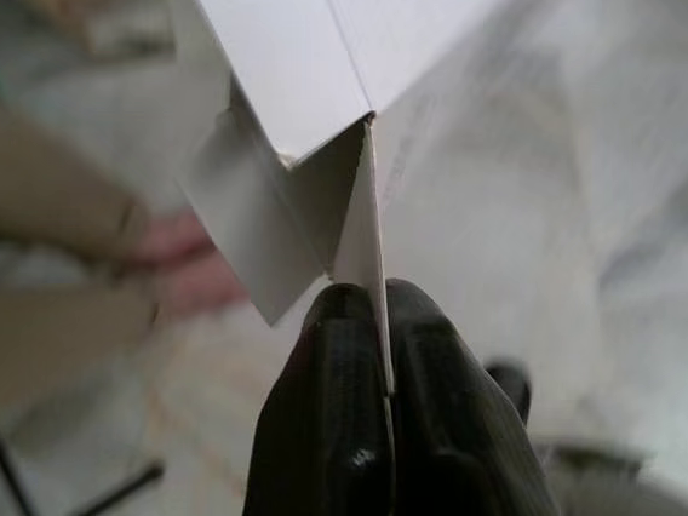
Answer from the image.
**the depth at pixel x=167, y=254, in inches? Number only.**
31.6

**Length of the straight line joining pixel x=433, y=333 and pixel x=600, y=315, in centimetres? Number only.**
63.2

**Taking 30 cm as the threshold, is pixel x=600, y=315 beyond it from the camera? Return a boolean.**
True

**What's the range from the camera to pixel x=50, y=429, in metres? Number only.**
0.842

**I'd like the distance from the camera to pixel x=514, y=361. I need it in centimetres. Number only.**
62.9

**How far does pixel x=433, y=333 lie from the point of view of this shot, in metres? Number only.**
0.071

